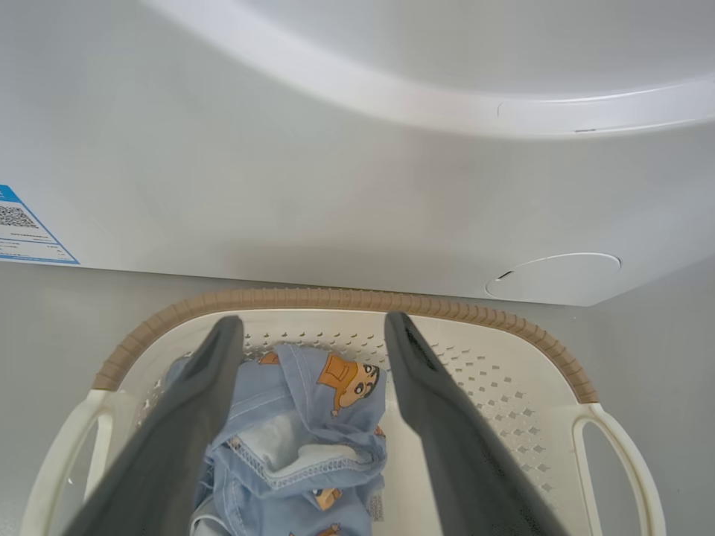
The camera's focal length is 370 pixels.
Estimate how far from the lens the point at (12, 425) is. About 9.8 inches.
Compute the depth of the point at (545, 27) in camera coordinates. About 5.7 inches.
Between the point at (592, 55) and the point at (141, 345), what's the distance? About 9.8 inches.
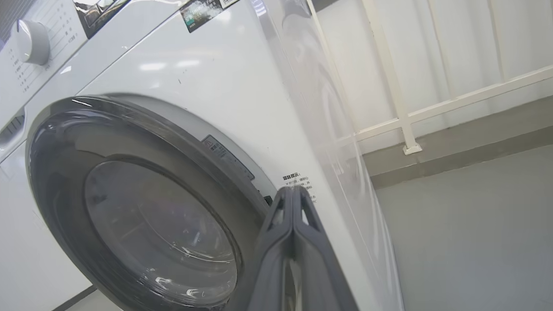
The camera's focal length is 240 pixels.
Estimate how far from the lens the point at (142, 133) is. About 9.2 inches.
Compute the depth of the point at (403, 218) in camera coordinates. About 31.6 inches.
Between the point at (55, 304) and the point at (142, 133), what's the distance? About 68.5 inches.
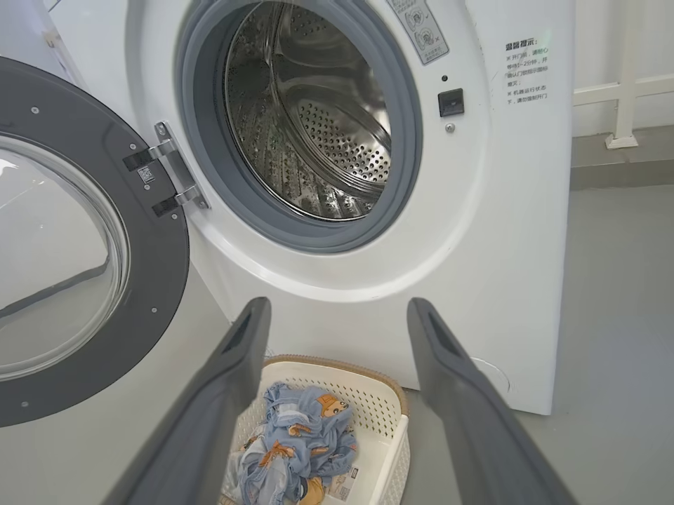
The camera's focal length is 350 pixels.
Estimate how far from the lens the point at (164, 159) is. About 18.4 inches.
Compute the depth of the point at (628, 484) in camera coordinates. About 15.5 inches.
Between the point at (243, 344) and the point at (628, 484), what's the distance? About 21.4 inches.
